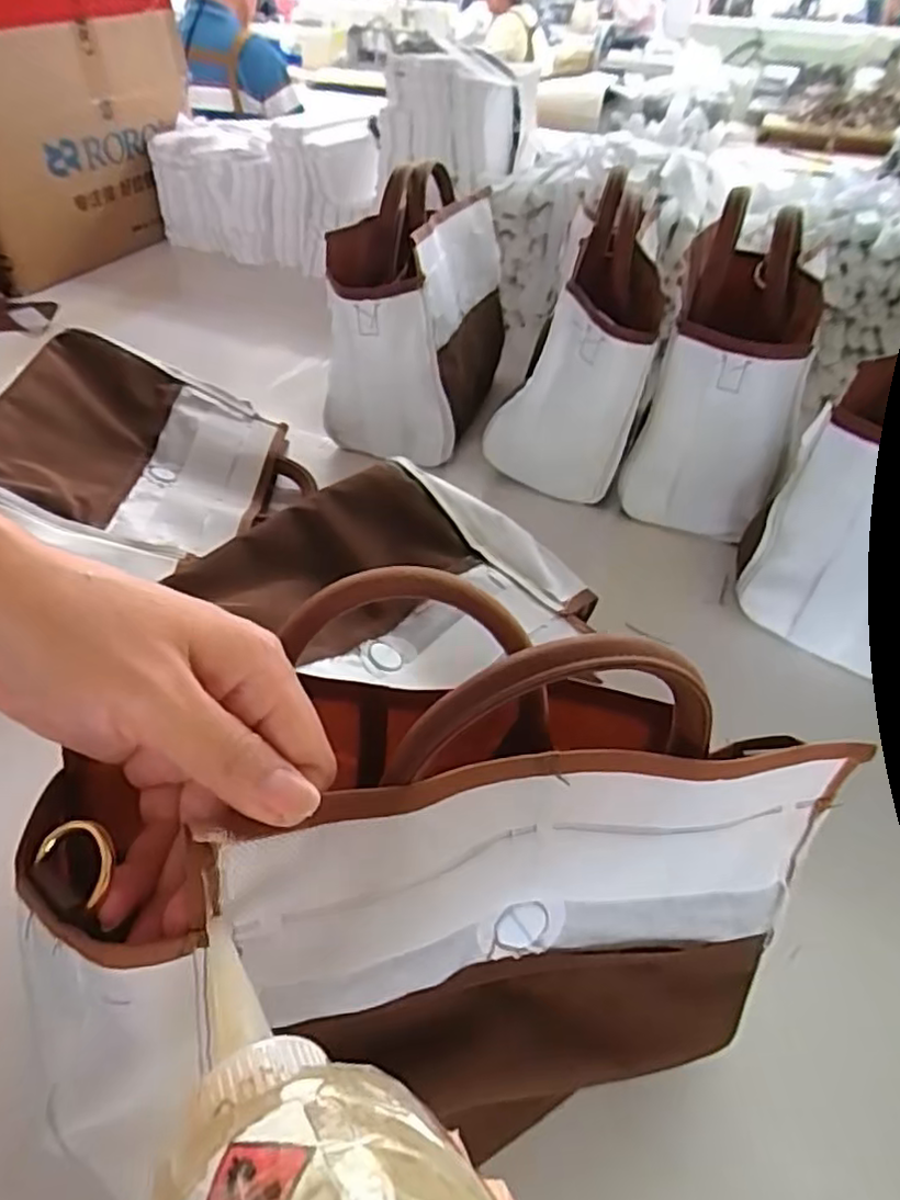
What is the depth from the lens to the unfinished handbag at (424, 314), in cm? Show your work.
Edge pixels: (426, 161), (422, 468)
Real span parallel to the image plane ~ 30.6 cm
Span in pixels = sqrt((426 - 422)**2 + (468 - 161)**2) = 307 px
Focal length ~ 710 px
Distance from the camera = focal length * real span / span in pixels = 710 * 30.6 / 307 = 70.8 cm
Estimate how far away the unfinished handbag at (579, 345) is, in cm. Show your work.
Edge pixels: (641, 199), (505, 476)
Real span parallel to the image plane ~ 27.2 cm
Span in pixels = sqrt((641 - 505)**2 + (476 - 199)**2) = 309 px
Distance from the camera = focal length * real span / span in pixels = 710 * 27.2 / 309 = 62.5 cm
